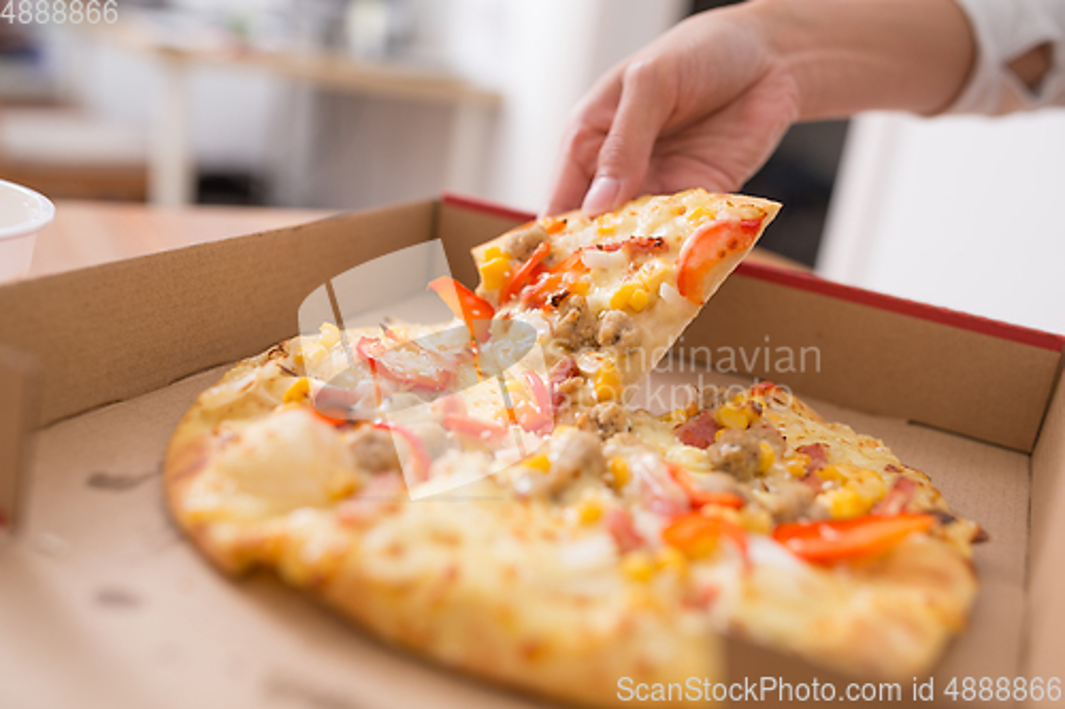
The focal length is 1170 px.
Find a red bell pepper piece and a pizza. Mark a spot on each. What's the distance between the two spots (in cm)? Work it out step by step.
Red bell pepper piece: at (850, 537), depth ≈ 34.1 cm
Pizza: at (569, 480), depth ≈ 35.7 cm
Offset in the image plane ≈ 8.3 cm
Depth offset = 35.7 - 34.1 = 1.6 cm
Total distance = √(offset in the image plane² + depth offset²) = √(8.3² + 1.6²) = 8.5 cm
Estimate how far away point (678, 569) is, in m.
0.322
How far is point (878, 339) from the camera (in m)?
0.478
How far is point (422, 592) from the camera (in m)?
0.309
